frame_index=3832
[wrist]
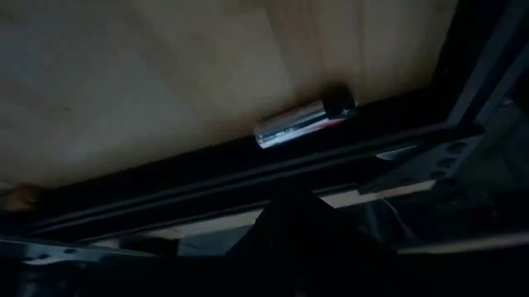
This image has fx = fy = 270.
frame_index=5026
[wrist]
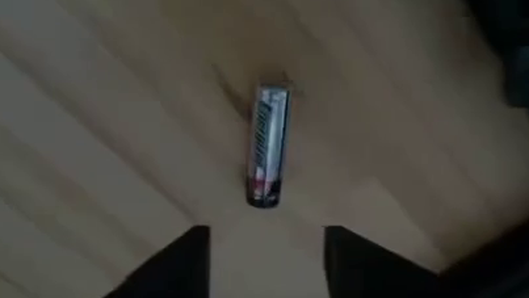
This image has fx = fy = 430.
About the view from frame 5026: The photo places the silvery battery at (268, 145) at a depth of 0.168 m.
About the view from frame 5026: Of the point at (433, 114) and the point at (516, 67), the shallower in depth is the point at (516, 67).
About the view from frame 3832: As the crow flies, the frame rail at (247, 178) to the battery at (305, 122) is 0.050 m.
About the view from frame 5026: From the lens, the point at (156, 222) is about 0.185 m away.
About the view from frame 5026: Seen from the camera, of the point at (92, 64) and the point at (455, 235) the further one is the point at (455, 235).
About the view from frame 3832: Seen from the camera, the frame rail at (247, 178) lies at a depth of 0.154 m.
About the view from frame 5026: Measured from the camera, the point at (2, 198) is 0.171 m away.
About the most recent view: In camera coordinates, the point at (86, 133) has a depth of 0.165 m.
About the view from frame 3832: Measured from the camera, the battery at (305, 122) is 0.126 m away.
